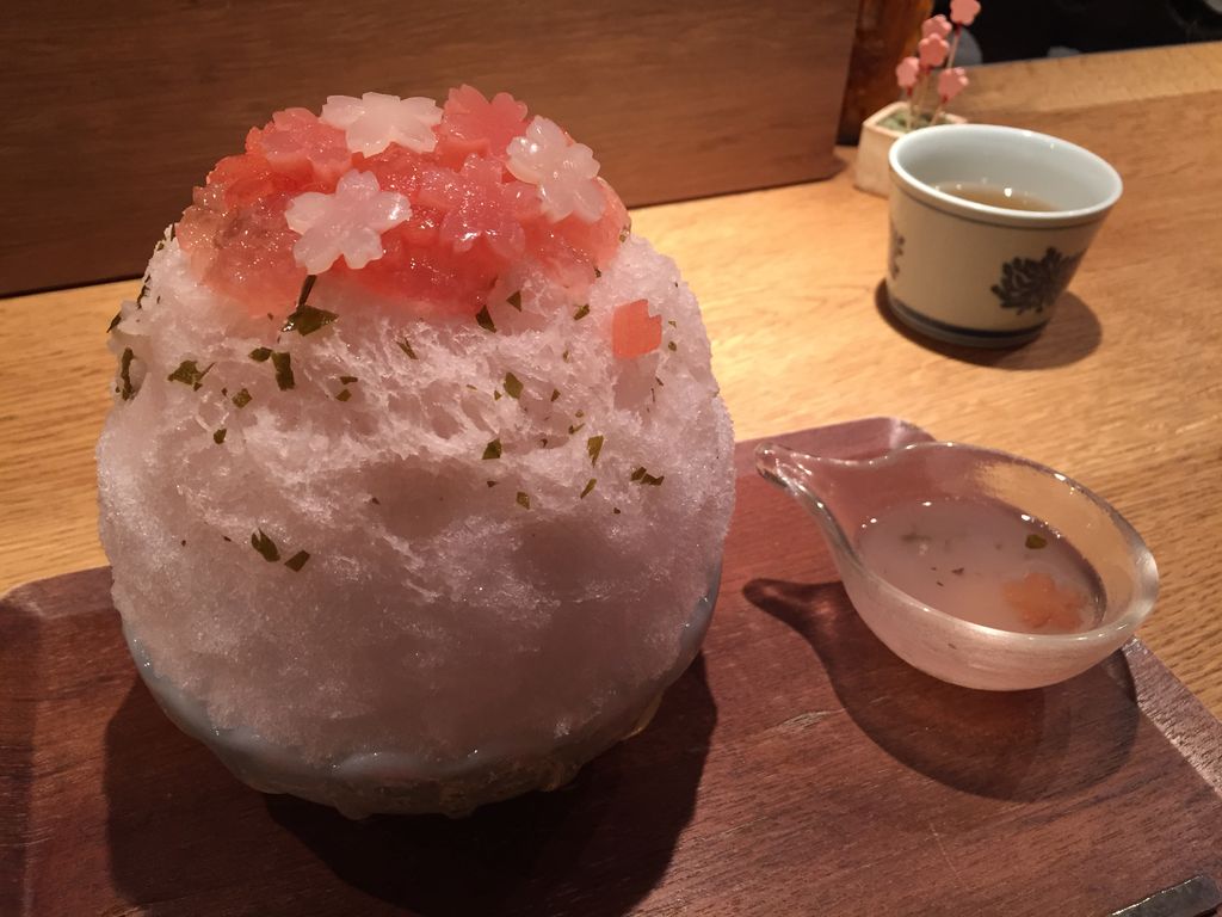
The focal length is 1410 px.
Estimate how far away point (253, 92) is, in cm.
50.4
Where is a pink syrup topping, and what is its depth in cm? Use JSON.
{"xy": [401, 203], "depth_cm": 28.5}
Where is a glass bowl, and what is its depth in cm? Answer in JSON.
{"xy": [971, 479], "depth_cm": 40.6}
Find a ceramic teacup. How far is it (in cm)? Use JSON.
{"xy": [993, 238], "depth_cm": 47.9}
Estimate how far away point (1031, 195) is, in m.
0.528
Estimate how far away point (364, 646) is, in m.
0.282
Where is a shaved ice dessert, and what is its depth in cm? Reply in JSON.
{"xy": [411, 459], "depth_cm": 27.9}
